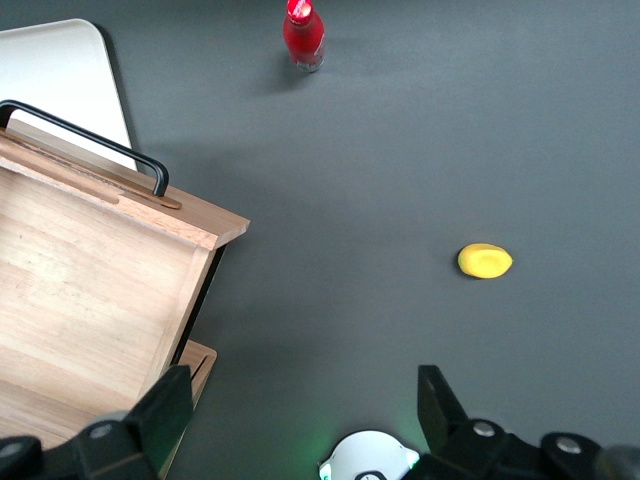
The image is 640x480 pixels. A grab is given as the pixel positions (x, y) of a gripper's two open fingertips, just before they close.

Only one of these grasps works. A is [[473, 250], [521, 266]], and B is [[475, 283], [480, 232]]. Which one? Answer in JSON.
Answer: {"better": "B", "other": "finger_hits_object"}

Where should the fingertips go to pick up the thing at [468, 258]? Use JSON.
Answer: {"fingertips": [[479, 279], [482, 237]]}

